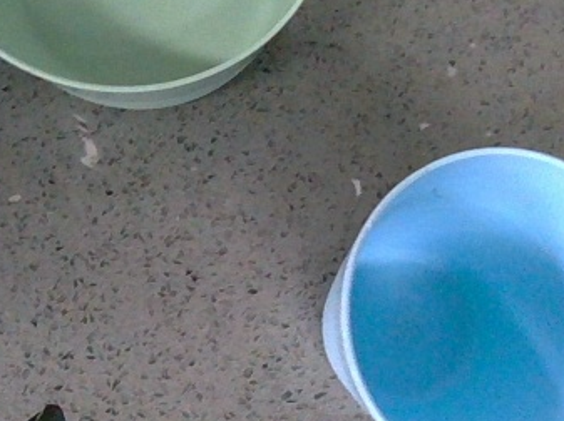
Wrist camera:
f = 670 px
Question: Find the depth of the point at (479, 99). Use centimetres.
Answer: 25.2 cm from the camera.

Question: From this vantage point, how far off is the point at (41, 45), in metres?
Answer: Maybe 0.215 m.

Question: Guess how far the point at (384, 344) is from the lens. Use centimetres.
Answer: The point at (384, 344) sits about 22.1 cm away.

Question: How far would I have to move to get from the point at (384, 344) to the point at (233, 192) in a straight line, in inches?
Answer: Straight line: 2.9 in.

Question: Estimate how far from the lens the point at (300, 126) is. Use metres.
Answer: Maybe 0.240 m.

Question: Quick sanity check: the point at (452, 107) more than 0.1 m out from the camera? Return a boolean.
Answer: True

